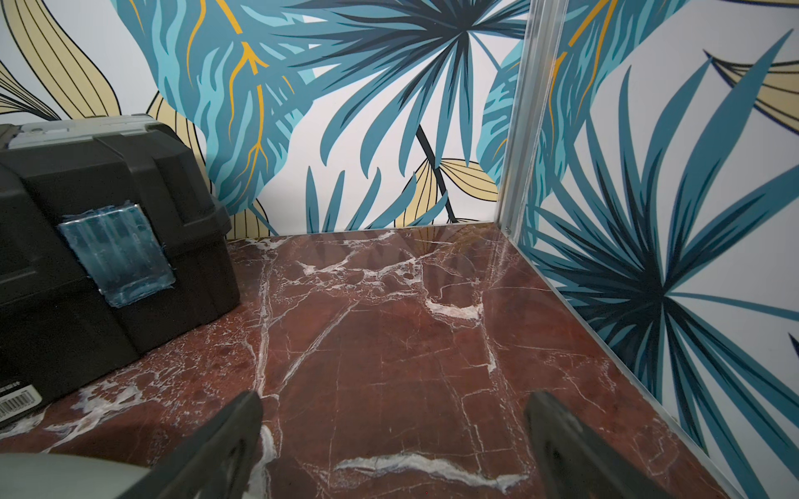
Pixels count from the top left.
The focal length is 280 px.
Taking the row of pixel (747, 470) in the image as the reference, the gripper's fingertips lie above it.
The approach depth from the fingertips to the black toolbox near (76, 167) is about 13.8 cm.
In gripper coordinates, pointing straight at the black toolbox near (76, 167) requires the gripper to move up.
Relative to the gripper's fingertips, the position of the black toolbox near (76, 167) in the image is higher.
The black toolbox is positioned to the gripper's left.
